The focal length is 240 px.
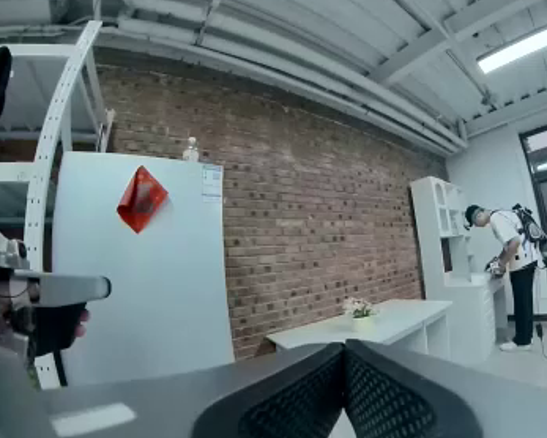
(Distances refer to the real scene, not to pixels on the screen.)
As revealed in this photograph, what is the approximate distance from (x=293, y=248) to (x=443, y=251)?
1918mm

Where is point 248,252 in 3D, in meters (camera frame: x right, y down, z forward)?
(-0.154, 0.202, 1.458)

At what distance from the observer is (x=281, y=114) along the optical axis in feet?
5.798

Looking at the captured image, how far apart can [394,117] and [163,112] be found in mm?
1990

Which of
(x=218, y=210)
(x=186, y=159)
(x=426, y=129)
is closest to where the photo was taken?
(x=218, y=210)

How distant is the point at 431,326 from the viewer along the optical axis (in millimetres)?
1389

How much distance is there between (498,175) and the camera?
2.165m

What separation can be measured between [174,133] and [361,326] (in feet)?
5.093

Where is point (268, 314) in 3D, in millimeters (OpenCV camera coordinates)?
(-45, 580, 1422)

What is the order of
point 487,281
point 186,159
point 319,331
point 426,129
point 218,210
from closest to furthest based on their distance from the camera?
point 218,210
point 186,159
point 319,331
point 487,281
point 426,129

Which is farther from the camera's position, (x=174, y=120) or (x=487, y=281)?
(x=487, y=281)

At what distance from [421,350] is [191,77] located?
234.7cm

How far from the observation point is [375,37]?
1.569 m

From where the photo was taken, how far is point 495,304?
184.6 cm

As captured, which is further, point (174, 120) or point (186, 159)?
point (174, 120)

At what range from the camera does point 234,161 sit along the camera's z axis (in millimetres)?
1541

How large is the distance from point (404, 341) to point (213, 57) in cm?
224.5

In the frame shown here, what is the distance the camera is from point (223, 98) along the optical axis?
1.590 m

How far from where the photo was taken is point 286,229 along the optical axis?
1.597 meters

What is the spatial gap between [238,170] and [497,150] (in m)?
3.224

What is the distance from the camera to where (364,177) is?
79.96 inches

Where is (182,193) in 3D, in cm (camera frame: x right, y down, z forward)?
(-28.9, -8.1, 76.5)

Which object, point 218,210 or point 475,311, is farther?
point 475,311
